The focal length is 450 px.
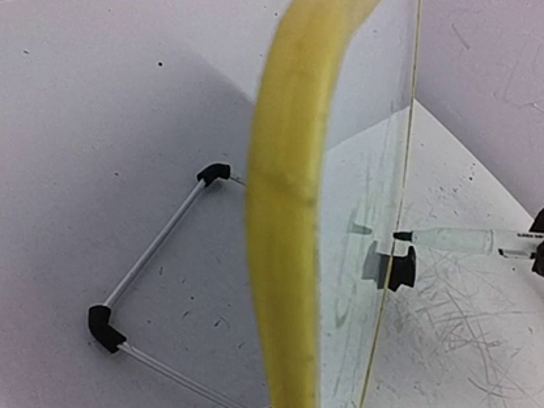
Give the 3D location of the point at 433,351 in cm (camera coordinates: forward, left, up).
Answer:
(30.5, -12.0, -11.0)

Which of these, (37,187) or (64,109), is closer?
(37,187)

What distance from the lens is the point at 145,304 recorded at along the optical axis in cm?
23.4

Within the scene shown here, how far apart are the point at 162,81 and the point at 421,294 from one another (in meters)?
0.28

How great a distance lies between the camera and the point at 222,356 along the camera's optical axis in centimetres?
23.3

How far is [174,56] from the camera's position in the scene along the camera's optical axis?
0.41m

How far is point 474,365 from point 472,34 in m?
0.47

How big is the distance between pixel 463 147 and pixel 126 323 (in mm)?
531

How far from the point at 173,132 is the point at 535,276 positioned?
0.43 meters

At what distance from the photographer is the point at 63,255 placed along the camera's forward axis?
9.01 inches

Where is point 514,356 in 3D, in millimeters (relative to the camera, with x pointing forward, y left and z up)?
(344, -218, -136)

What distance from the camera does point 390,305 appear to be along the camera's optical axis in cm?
31.6

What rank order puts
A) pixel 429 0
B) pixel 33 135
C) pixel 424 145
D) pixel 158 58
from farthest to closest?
pixel 429 0, pixel 424 145, pixel 158 58, pixel 33 135

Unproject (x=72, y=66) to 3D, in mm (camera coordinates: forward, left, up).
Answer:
(335, 166, 116)

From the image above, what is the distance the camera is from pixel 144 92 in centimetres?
35.3

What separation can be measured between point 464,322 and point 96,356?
29.0 cm

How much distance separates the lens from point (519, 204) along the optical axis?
1.843 feet

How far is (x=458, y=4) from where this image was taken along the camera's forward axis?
565 millimetres

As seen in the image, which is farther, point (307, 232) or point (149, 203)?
point (149, 203)

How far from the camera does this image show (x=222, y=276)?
269 mm

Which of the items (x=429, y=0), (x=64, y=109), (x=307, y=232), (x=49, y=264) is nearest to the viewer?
(x=307, y=232)

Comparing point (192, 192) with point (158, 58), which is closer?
point (192, 192)

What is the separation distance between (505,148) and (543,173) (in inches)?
2.63
